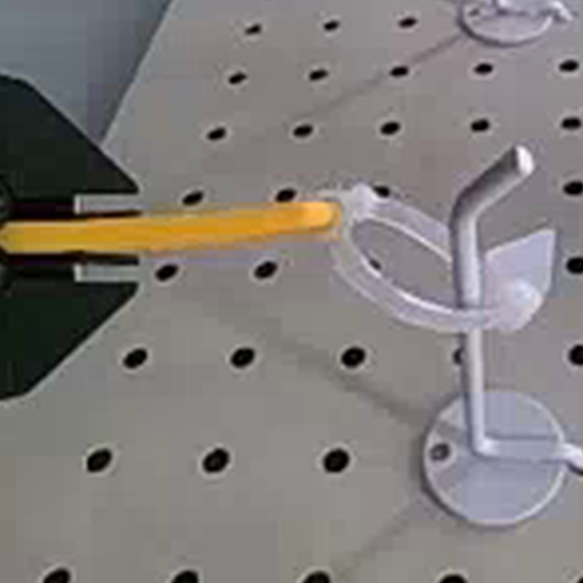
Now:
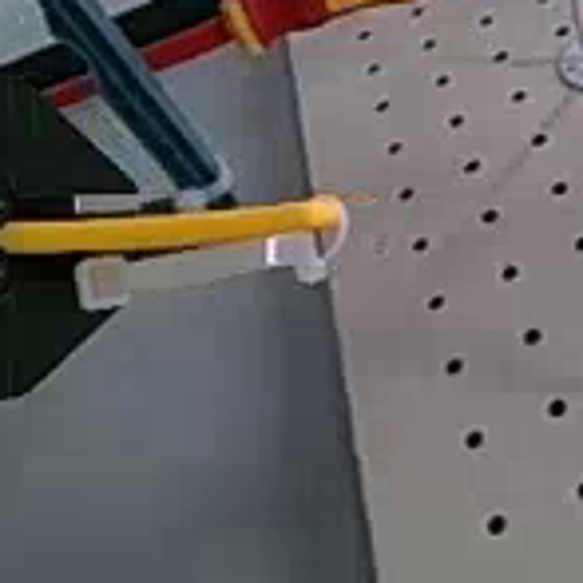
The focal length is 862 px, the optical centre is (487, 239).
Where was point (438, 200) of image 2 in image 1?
[263, 96]
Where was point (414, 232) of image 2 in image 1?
[218, 119]
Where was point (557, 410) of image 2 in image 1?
[240, 359]
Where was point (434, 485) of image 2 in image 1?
[64, 392]
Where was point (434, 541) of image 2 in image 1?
[24, 453]
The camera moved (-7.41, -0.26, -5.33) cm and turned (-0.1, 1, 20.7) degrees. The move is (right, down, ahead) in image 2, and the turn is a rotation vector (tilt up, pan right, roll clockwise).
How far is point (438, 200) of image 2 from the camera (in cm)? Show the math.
Same point in image 1: (263, 96)
Lens distortion: small
Without the rotation = (263, 96) rotated by (0.1, -1, -20.7) degrees = (210, 185)
Disparity in x = 210 - 438 = -228 px
Pixels from centre = 210 - 487 = -277 px
Depth = (focal length * move right - pixels from centre * move ahead) / disparity = (862 * (-7.41) - (-277) * (-5.33)) / (-228) = (-6387.42 - 1476.41) / (-228) = -7863.83 / (-228) = 34.5 cm
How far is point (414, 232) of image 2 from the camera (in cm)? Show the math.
Same point in image 1: (218, 119)
Lens distortion: small
Without the rotation = (218, 119) rotated by (0.1, -1, -20.7) degrees = (176, 223)
Disparity in x = 176 - 414 = -238 px
Pixels from centre = 176 - 487 = -311 px
Depth = (focal length * move right - pixels from centre * move ahead) / disparity = (862 * (-7.41) - (-311) * (-5.33)) / (-238) = (-6387.42 - 1657.63) / (-238) = -8045.05 / (-238) = 33.8 cm
